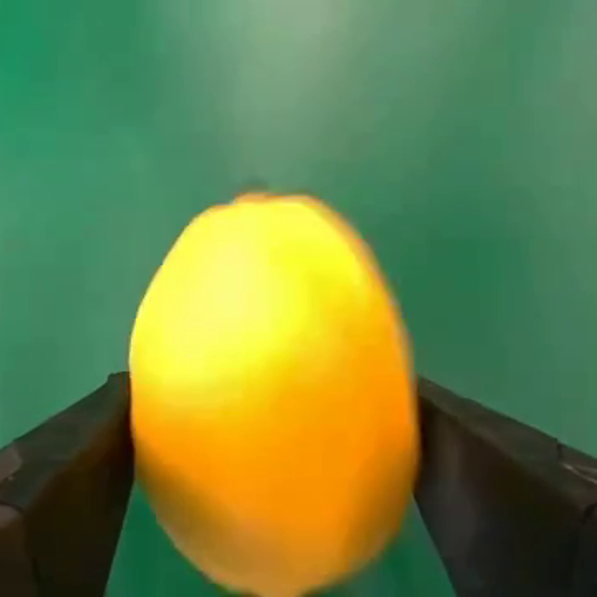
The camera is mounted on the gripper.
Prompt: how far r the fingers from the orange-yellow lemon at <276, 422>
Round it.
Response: The gap between the jaw tips and the orange-yellow lemon at <276, 422> is about 3 centimeters.

